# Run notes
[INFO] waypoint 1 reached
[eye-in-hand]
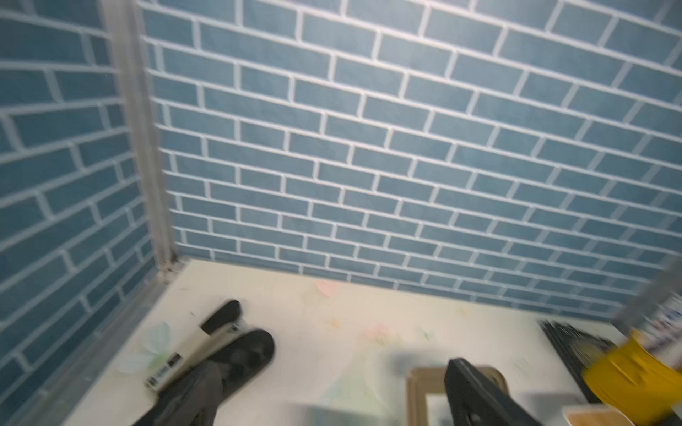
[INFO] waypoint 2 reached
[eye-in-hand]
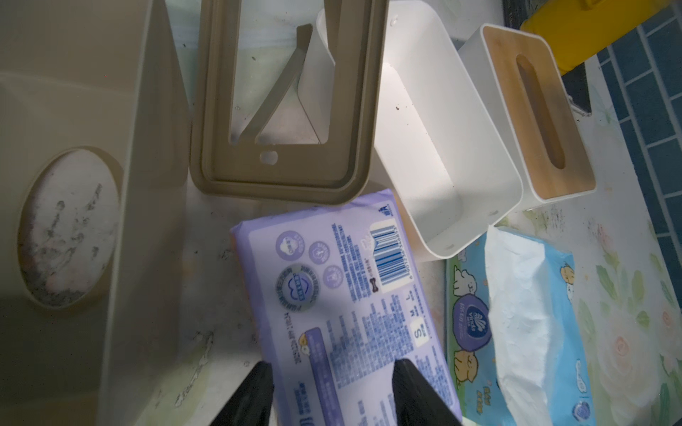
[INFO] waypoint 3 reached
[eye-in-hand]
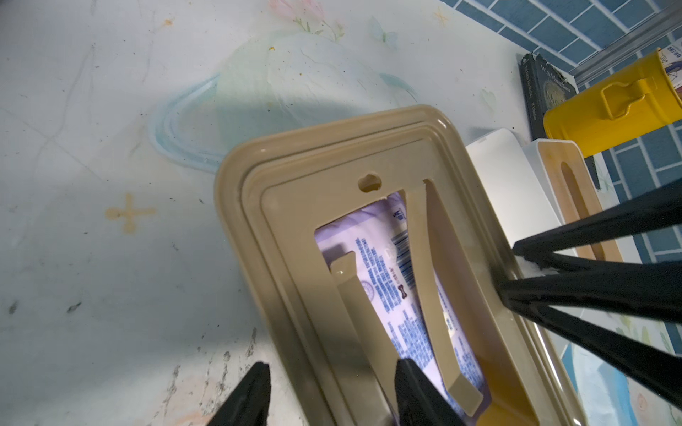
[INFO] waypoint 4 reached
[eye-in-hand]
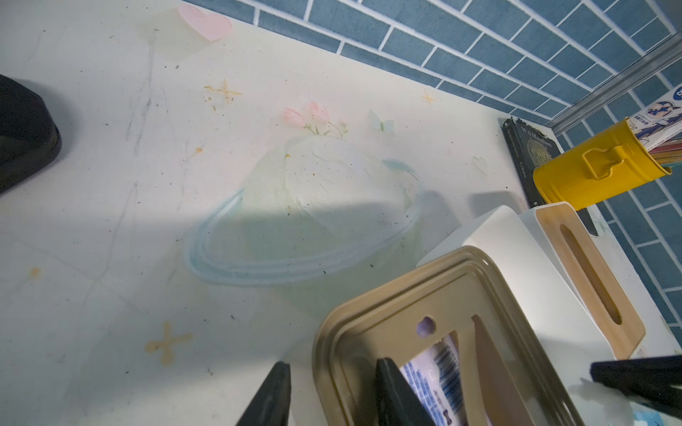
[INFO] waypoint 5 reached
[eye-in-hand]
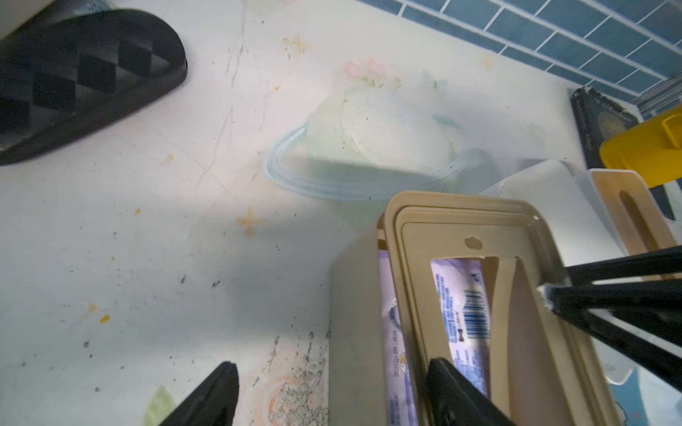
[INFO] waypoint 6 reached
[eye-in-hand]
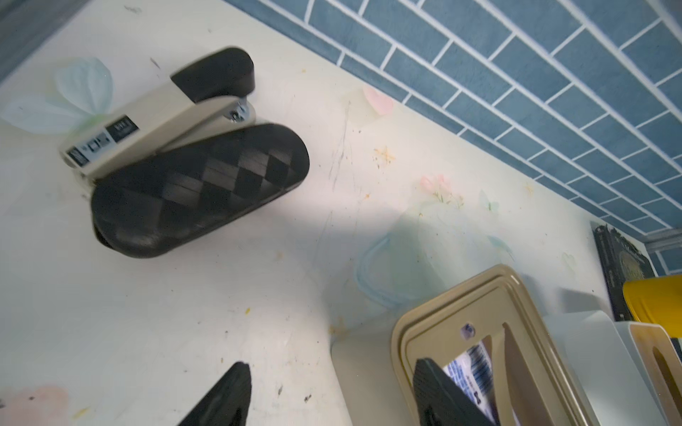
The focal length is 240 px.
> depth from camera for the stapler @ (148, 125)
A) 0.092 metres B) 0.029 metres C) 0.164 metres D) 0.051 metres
C) 0.164 metres
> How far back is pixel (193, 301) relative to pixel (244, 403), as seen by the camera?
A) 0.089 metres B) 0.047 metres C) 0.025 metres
A) 0.089 metres
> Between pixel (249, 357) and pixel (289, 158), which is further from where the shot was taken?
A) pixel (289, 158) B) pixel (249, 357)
A) pixel (289, 158)
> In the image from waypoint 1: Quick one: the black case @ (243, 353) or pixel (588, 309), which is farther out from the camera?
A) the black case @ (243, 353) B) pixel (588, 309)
B) pixel (588, 309)
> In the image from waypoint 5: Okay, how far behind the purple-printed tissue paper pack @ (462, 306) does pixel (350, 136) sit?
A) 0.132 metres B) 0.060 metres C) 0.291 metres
A) 0.132 metres
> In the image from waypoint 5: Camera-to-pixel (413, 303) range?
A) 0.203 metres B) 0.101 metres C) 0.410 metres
B) 0.101 metres
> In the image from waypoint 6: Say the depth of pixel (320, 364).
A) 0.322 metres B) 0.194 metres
B) 0.194 metres
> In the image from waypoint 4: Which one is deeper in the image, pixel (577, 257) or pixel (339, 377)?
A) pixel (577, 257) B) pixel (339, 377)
A) pixel (577, 257)
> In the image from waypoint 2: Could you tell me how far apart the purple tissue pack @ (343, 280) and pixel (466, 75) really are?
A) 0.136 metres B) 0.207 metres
B) 0.207 metres
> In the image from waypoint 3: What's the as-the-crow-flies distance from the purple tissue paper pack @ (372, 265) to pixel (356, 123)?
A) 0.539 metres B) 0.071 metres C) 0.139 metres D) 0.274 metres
B) 0.071 metres
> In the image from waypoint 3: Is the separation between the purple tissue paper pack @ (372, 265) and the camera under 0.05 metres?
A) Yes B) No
B) No
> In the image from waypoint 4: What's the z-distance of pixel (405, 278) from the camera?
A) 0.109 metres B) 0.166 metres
A) 0.109 metres
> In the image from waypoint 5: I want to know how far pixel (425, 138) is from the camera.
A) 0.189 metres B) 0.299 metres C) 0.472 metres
B) 0.299 metres
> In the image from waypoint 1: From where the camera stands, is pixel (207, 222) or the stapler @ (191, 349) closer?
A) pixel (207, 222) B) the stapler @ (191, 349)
B) the stapler @ (191, 349)
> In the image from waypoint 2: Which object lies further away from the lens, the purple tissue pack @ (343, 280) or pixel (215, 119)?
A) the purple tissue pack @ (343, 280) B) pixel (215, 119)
B) pixel (215, 119)
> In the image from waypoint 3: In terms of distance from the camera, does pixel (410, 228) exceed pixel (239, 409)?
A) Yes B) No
A) Yes
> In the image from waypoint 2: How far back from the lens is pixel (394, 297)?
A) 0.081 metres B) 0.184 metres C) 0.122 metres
C) 0.122 metres
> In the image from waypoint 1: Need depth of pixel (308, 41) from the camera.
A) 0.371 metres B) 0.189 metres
A) 0.371 metres
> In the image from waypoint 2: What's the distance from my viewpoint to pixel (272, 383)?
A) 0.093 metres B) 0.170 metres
A) 0.093 metres
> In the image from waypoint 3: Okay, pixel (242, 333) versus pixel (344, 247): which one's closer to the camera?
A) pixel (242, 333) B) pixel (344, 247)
B) pixel (344, 247)
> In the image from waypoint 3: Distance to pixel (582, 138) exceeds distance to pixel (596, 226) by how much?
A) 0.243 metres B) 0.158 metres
A) 0.243 metres
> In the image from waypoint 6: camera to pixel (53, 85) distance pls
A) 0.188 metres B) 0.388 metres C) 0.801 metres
A) 0.188 metres
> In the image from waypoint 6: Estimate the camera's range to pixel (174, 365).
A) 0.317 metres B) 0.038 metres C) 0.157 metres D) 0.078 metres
C) 0.157 metres
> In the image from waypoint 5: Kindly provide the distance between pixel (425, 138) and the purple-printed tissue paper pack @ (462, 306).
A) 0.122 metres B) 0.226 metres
B) 0.226 metres
